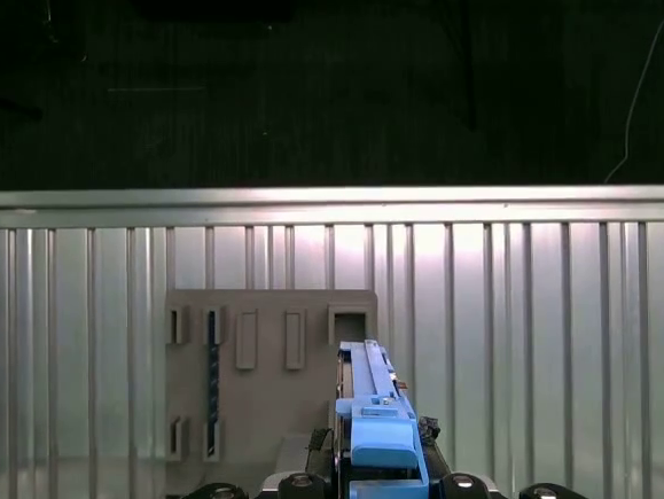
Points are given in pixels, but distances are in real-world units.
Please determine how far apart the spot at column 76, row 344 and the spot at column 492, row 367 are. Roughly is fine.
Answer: 415 mm.
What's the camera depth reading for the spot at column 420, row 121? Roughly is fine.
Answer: 1246 mm.
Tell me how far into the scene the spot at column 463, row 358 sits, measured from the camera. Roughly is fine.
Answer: 448 mm.
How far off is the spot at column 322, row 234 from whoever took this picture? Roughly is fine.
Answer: 453 mm.
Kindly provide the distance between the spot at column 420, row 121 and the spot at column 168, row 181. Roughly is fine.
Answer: 712 mm.
